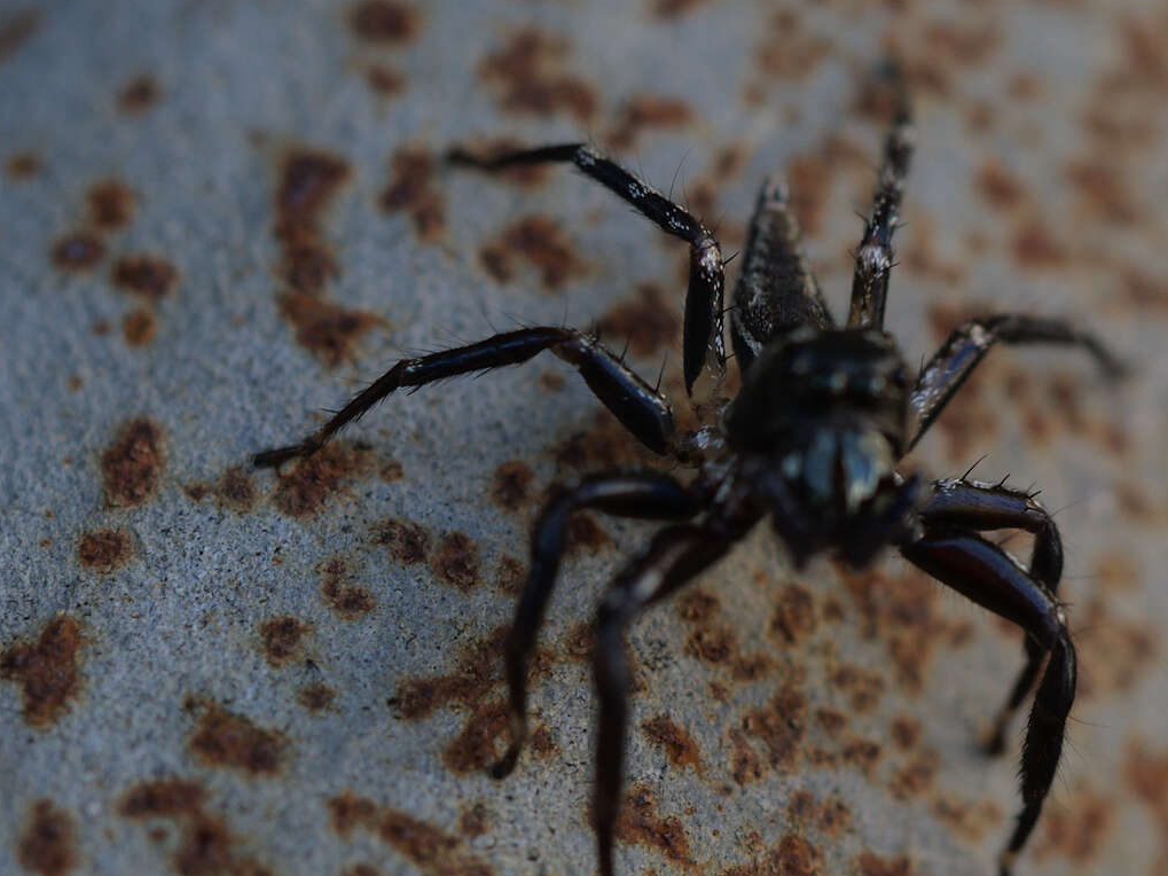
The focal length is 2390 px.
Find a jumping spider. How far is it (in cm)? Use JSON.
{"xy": [777, 462], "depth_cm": 3.7}
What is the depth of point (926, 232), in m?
0.04
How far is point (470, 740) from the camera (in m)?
0.03
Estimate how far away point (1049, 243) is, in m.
0.04
